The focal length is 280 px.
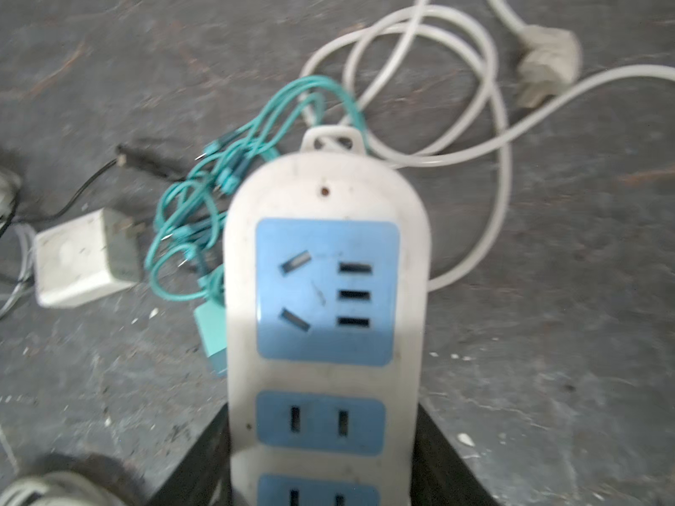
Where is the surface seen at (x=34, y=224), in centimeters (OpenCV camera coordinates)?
(-26.8, -2.4, 23.7)

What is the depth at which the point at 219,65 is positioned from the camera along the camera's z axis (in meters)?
0.25

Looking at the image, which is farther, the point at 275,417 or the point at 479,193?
the point at 479,193

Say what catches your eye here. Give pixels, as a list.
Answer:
- tangled teal cable [207,197]

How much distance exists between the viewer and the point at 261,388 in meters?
0.07

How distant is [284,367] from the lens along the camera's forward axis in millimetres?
71

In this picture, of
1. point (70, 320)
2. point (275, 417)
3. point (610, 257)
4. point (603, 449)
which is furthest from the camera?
point (70, 320)

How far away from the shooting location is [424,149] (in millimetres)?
215

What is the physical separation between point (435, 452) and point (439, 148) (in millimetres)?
193

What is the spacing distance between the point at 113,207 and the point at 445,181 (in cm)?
27.4

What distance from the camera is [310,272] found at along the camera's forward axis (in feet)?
0.23

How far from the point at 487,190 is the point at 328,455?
200 millimetres

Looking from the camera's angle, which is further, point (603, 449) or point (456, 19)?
point (456, 19)

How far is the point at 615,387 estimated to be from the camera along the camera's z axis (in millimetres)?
183

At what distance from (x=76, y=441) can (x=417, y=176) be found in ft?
1.03

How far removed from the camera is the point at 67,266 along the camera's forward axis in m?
0.19

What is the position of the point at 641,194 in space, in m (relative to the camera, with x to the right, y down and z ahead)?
(0.207, -0.037, 0.204)

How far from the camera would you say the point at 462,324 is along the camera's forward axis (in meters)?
0.20
